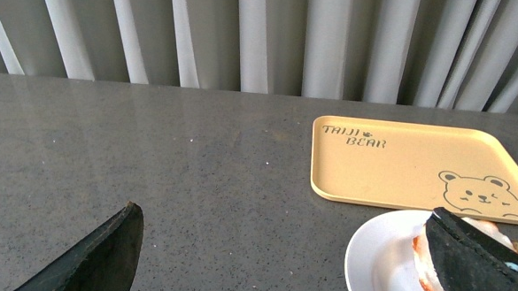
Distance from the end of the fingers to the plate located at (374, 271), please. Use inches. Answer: 11.9 in from the fingertips.
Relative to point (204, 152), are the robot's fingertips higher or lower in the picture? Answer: In the picture, the robot's fingertips appear lower than point (204, 152).
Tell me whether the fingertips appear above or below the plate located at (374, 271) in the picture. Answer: The fingertips appear above the plate located at (374, 271) in the picture.
